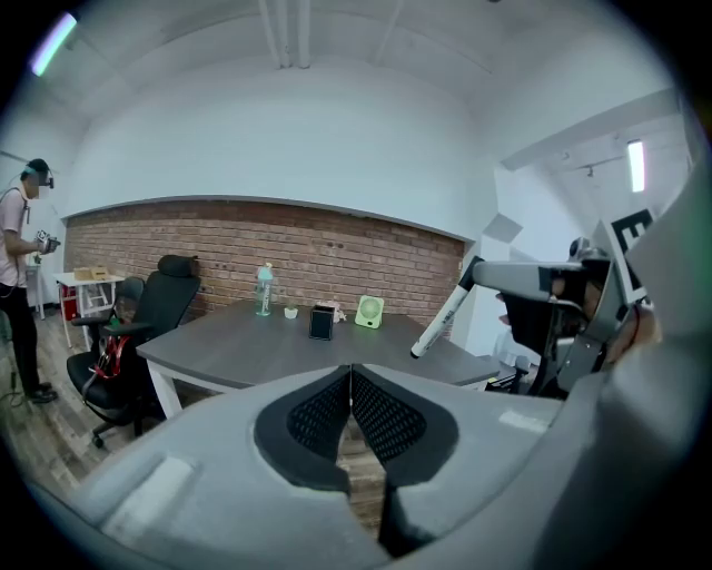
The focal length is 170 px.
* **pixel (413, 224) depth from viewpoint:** 113.8 centimetres
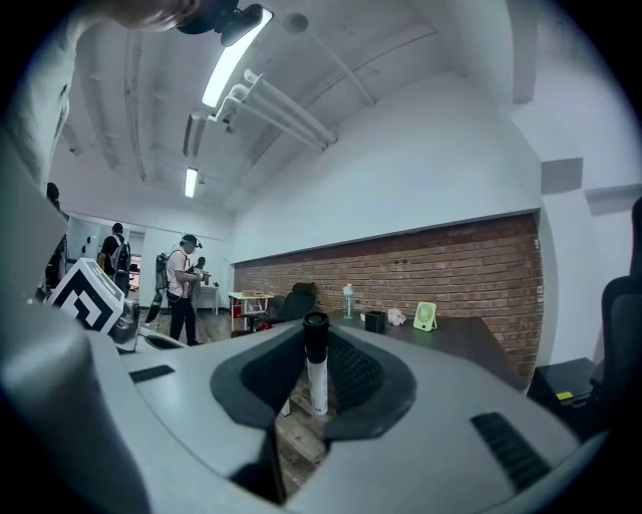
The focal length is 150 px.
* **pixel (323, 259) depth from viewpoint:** 182.3 centimetres
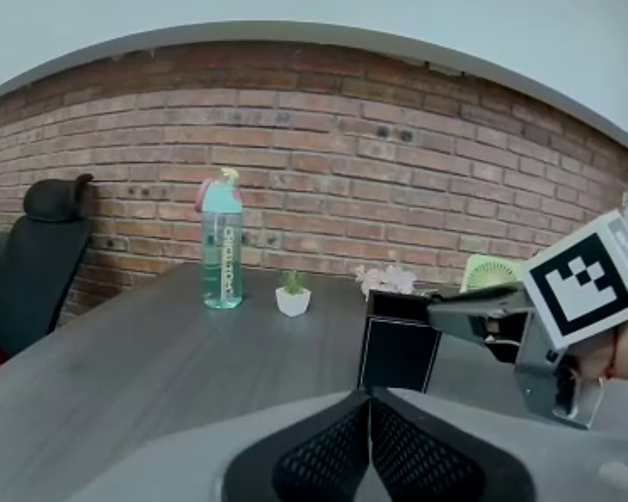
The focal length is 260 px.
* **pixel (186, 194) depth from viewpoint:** 80.5 centimetres
